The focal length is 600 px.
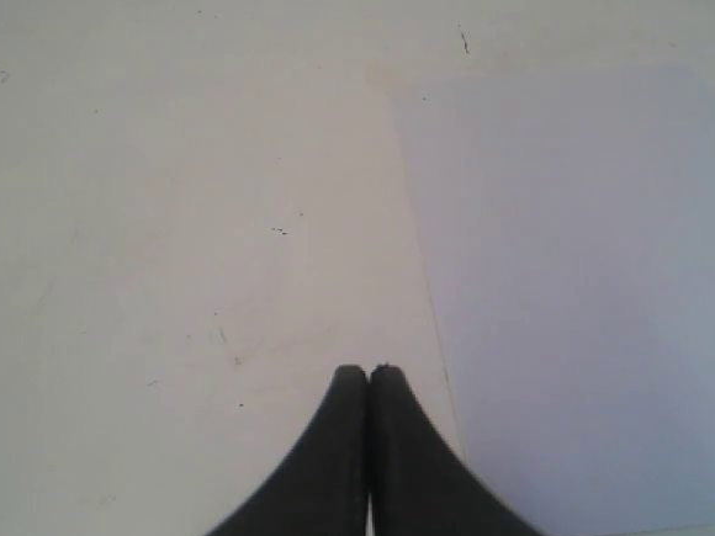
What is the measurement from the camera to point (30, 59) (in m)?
0.420

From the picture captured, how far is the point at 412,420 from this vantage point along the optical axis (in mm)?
94

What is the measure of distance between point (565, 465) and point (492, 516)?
6.77 inches

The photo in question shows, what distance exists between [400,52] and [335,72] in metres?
0.051

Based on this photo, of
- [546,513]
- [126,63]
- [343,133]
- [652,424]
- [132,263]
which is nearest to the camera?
[546,513]

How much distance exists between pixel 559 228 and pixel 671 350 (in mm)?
80

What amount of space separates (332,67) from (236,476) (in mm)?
287

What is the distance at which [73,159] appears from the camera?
347mm

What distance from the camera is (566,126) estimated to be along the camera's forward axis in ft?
1.201

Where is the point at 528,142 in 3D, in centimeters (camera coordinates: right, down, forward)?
(10.1, -7.4, 35.6)

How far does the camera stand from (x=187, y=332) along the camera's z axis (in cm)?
26.6

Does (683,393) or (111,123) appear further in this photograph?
(111,123)

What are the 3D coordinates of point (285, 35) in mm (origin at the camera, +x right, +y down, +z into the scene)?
(-53, -171, 443)

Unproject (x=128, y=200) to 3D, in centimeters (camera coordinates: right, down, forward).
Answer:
(-12.2, -3.6, 32.5)

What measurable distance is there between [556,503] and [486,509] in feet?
0.535

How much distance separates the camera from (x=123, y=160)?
0.347 m

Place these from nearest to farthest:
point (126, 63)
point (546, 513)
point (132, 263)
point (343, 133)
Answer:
point (546, 513)
point (132, 263)
point (343, 133)
point (126, 63)

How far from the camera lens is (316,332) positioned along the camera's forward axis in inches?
10.46

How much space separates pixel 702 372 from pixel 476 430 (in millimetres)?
99

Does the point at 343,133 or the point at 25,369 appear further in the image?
the point at 343,133

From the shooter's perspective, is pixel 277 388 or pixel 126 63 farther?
pixel 126 63

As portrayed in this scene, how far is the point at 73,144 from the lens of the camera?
1.172 ft

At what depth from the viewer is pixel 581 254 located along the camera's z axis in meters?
0.296
